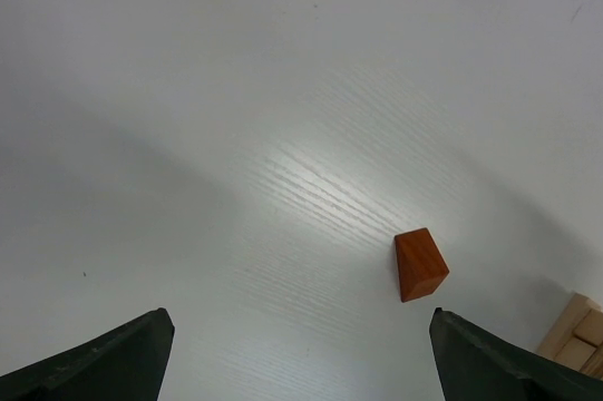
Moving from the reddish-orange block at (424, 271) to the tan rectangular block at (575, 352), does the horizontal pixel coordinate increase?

yes

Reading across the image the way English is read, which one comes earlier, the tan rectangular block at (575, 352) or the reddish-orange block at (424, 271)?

the reddish-orange block

